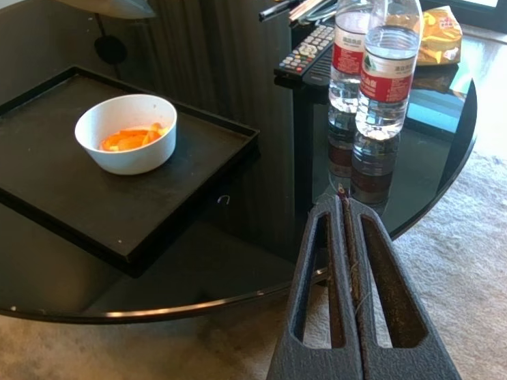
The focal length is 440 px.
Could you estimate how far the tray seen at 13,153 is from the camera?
56.3 centimetres

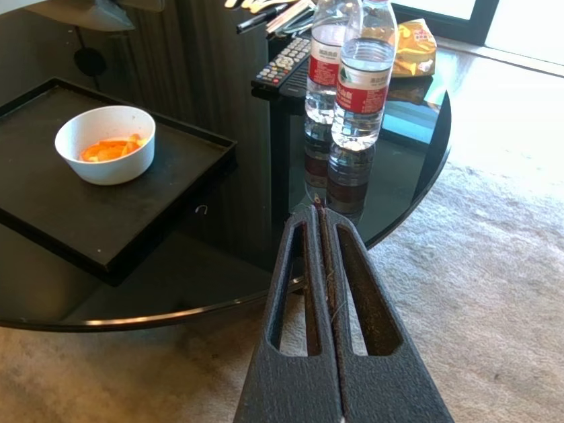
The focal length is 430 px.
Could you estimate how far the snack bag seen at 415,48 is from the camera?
70.2 centimetres

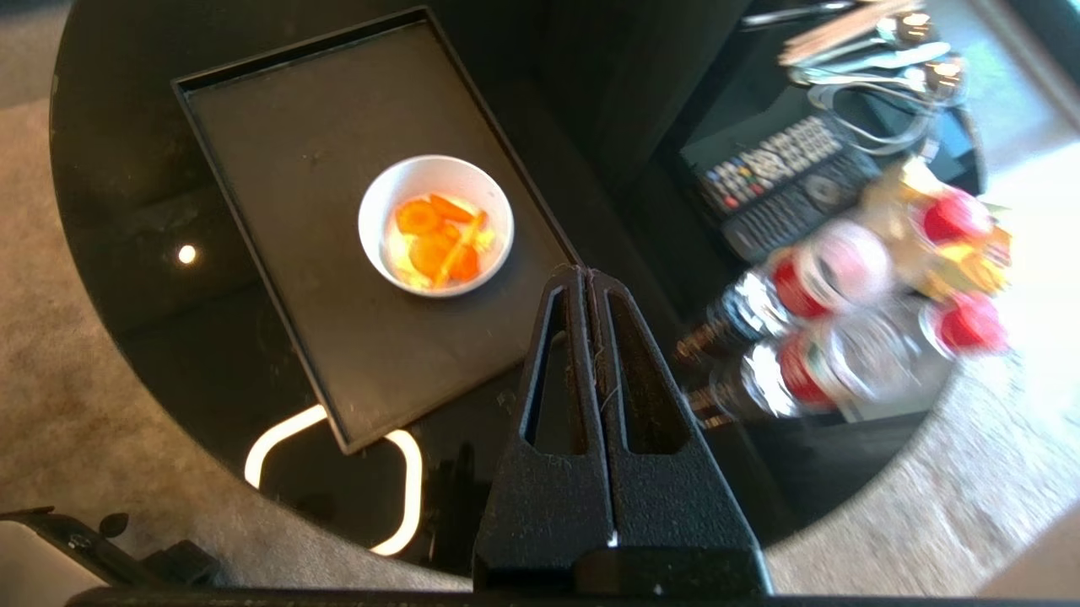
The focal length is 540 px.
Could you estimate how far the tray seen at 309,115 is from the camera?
49.8 centimetres

